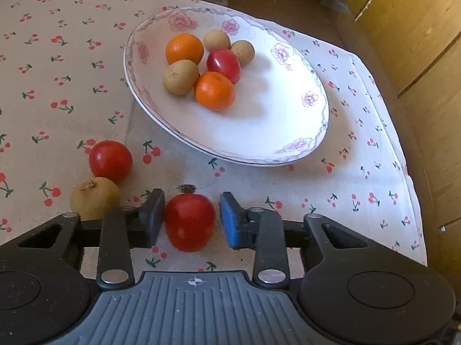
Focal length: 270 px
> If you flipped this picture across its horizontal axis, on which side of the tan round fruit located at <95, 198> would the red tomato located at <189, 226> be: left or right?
right
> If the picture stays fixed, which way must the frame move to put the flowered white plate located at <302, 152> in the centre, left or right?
right
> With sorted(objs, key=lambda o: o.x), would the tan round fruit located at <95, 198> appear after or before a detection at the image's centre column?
before
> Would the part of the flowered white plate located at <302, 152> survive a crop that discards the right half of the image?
no
